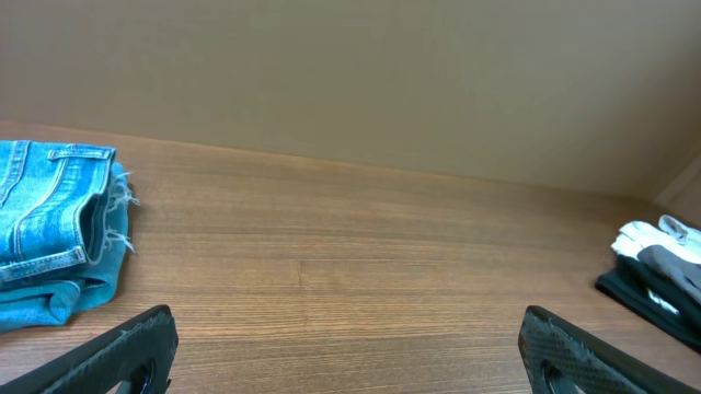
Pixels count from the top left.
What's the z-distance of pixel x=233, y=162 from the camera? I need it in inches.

21.5 in, roughly.

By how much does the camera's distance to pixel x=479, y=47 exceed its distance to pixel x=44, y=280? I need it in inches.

Just about 12.7 in.

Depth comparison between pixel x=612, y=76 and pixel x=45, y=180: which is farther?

The more distant is pixel x=612, y=76.

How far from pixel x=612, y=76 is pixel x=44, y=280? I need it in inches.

Looks like 34.3 in.

